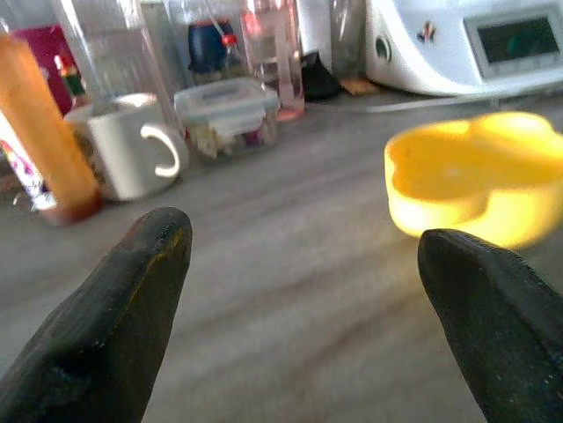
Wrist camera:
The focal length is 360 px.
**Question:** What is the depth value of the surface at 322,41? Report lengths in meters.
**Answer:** Roughly 0.57 m.

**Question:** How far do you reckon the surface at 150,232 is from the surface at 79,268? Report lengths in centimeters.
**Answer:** The distance is about 22 cm.

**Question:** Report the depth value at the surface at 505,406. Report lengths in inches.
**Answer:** Around 3 in.

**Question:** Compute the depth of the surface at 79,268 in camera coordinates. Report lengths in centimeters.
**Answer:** 26 cm from the camera.

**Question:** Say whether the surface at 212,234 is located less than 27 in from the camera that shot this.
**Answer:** Yep.

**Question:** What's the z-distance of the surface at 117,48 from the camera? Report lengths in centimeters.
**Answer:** It's roughly 39 cm from the lens.

